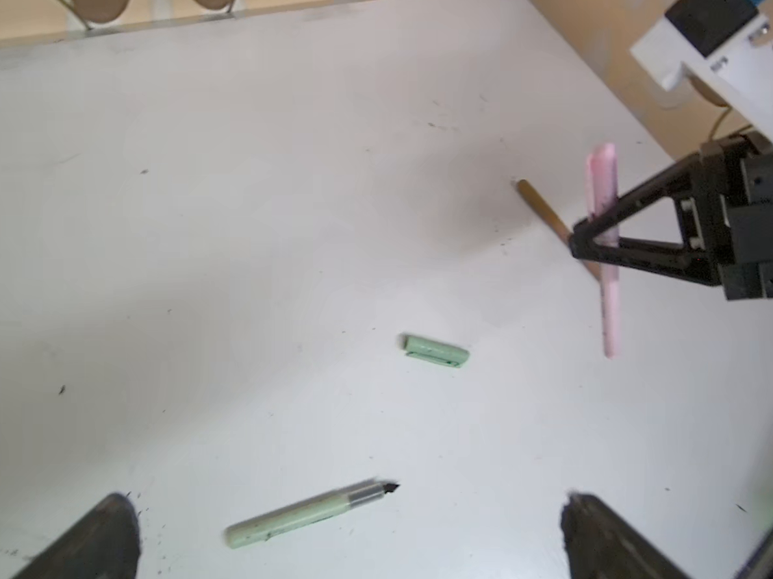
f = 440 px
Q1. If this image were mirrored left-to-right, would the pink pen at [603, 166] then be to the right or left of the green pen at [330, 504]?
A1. Left

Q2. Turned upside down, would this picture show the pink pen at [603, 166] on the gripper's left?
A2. Yes

